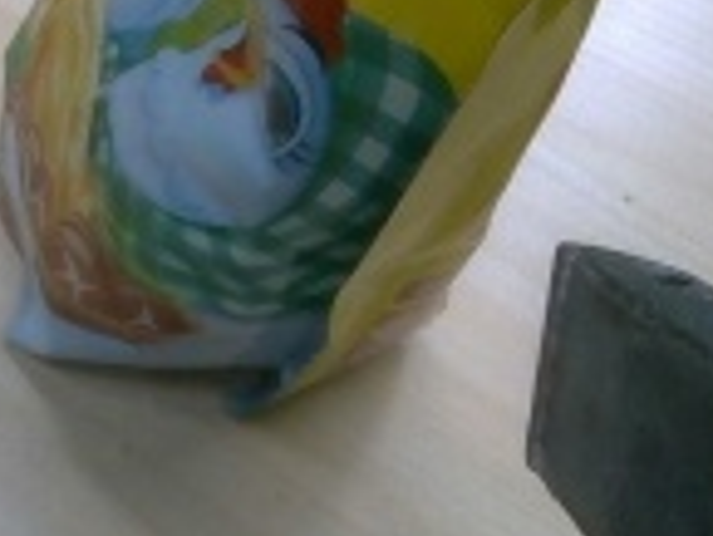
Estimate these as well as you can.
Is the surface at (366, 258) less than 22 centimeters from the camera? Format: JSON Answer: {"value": true}
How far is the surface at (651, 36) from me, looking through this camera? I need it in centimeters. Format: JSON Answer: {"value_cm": 31.2}
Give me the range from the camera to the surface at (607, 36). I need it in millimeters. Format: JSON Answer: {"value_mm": 306}
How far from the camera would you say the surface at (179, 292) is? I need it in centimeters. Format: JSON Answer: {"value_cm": 14.8}
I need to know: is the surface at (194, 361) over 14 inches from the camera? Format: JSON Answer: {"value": false}
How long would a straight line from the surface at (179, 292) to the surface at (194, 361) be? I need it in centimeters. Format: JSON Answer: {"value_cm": 2.2}
